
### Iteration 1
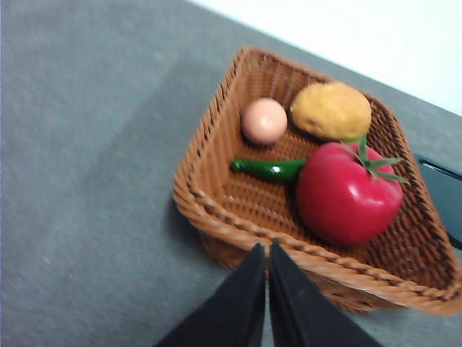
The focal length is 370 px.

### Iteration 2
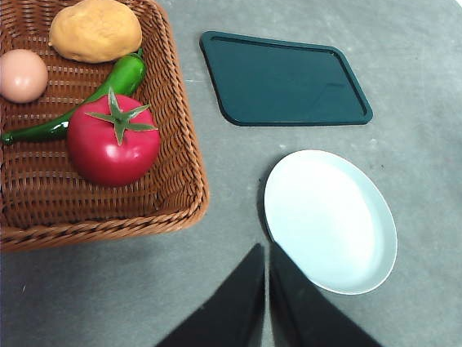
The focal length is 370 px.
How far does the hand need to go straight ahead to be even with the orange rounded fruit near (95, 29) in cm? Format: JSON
{"estimate_cm": 29.7}
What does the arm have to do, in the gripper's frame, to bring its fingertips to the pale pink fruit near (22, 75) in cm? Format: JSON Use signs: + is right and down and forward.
{"right_cm": -22.6, "down_cm": -2.8, "forward_cm": 24.4}
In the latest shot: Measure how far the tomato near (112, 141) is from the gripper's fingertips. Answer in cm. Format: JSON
{"estimate_cm": 23.4}
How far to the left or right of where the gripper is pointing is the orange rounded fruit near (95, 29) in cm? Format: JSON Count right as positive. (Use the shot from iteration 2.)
{"right_cm": -17.6}
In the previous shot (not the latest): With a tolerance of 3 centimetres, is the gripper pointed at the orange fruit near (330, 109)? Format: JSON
{"estimate": false}
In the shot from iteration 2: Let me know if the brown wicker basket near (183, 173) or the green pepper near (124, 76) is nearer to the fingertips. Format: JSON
{"estimate": "brown wicker basket"}
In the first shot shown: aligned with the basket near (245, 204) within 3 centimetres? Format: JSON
{"estimate": false}
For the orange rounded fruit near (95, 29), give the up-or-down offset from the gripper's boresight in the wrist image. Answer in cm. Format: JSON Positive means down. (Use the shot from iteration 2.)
{"down_cm": -6.7}
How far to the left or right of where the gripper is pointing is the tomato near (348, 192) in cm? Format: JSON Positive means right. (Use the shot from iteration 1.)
{"right_cm": 5.4}
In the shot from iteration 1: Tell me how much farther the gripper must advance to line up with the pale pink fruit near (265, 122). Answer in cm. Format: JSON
{"estimate_cm": 22.7}
